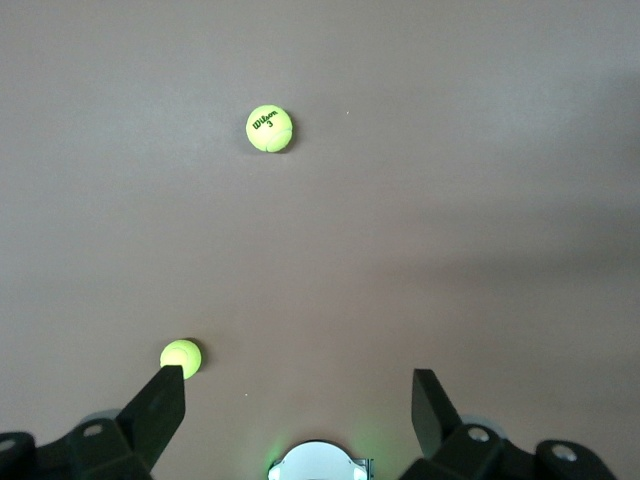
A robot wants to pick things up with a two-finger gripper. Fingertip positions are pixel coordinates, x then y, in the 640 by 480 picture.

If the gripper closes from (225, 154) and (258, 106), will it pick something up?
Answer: No

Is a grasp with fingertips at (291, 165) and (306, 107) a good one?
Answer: No

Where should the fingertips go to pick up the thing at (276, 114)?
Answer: [[259, 155], [283, 103]]

